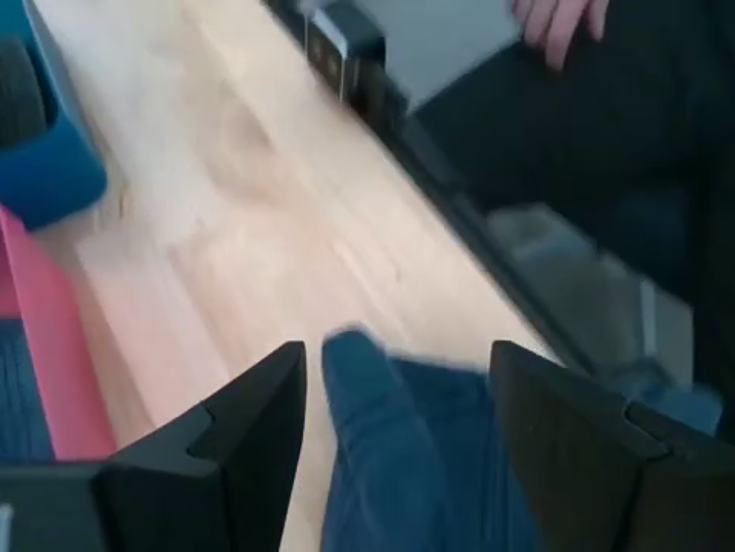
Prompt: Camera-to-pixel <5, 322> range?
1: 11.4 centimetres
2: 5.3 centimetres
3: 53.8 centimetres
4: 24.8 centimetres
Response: 4

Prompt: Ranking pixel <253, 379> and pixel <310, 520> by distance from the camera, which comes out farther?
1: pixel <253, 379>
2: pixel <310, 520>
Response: 2

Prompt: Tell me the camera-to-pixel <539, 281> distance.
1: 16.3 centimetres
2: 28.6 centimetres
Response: 2

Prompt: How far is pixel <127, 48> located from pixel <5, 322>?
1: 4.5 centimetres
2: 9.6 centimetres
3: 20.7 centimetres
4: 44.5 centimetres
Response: 3

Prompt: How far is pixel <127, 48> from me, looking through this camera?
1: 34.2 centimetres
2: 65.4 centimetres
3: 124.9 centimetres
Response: 1

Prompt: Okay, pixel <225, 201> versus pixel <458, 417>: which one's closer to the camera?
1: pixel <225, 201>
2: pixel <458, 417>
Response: 2

